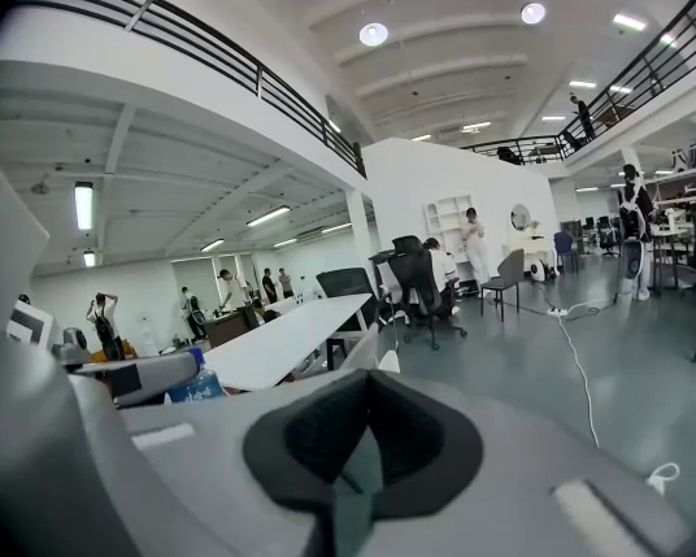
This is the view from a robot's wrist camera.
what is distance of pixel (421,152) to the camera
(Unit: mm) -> roughly 3637mm
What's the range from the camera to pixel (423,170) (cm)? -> roughly 367.7cm
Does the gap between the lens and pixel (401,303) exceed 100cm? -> yes
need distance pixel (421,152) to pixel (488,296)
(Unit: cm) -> roughly 328.6cm
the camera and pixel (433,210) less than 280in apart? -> yes
